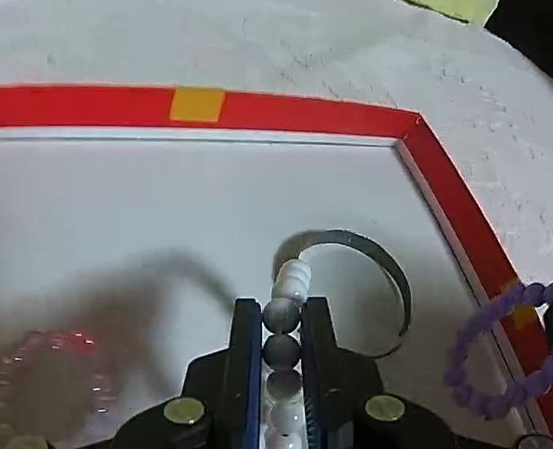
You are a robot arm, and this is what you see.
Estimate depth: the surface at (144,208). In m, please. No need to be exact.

0.21

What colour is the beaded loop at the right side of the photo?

Purple

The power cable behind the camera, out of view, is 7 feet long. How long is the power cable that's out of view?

The power cable is 7 feet long.

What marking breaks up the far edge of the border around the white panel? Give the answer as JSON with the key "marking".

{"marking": "a yellow-orange rectangular patch"}

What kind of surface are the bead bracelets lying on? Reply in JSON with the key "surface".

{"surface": "a flat white panel with a raised border"}

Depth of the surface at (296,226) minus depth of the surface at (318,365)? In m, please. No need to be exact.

0.14

